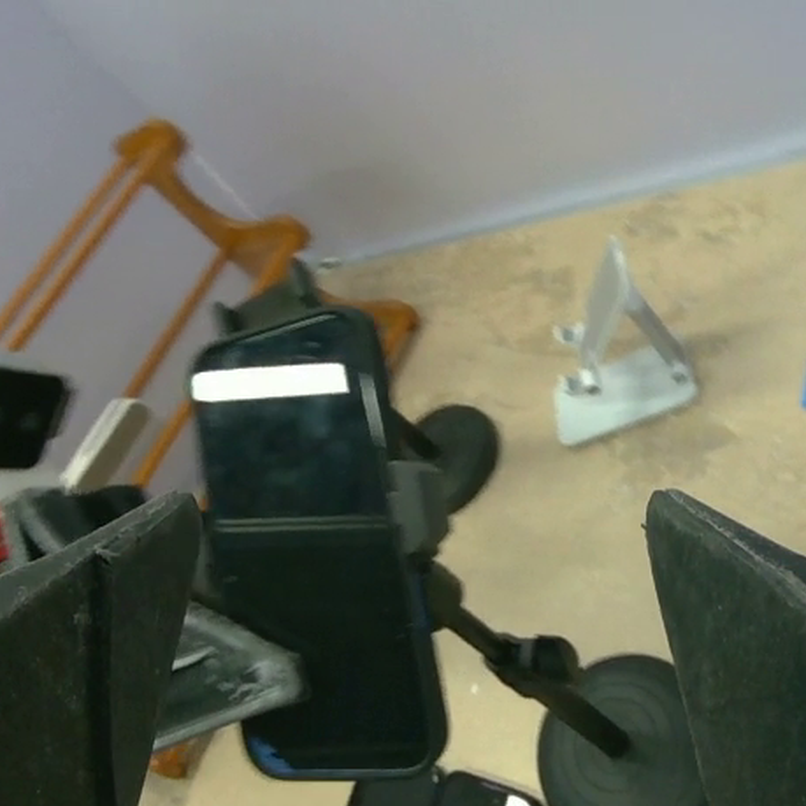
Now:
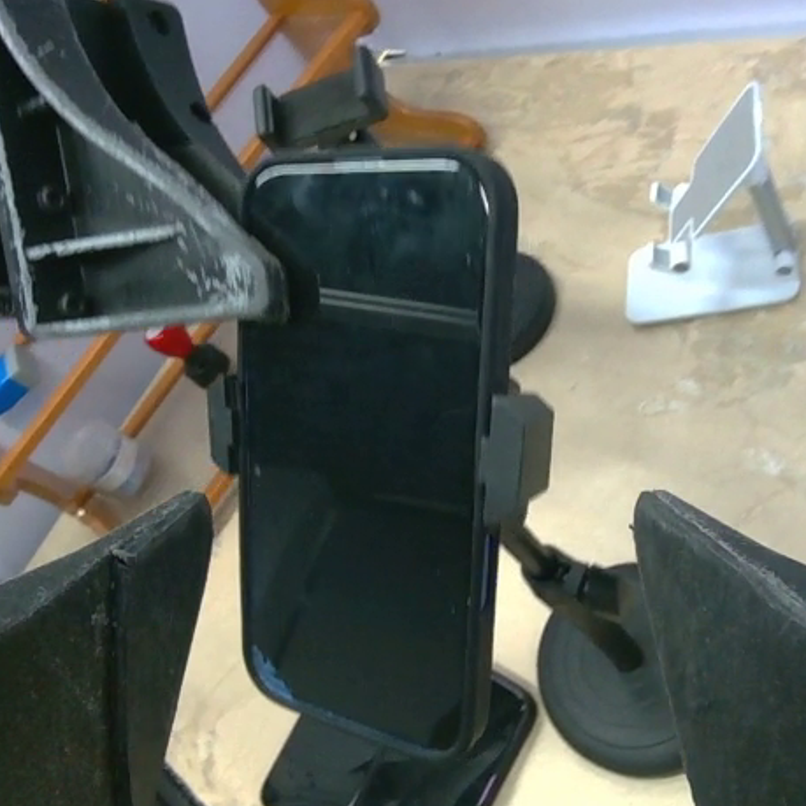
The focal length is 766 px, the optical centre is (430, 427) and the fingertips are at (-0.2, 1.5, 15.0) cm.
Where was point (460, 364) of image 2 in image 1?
[367, 446]
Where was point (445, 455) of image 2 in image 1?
[367, 513]
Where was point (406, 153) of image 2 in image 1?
[302, 317]
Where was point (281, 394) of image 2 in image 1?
[244, 512]
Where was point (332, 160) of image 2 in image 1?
[252, 334]
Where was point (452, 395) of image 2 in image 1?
[364, 470]
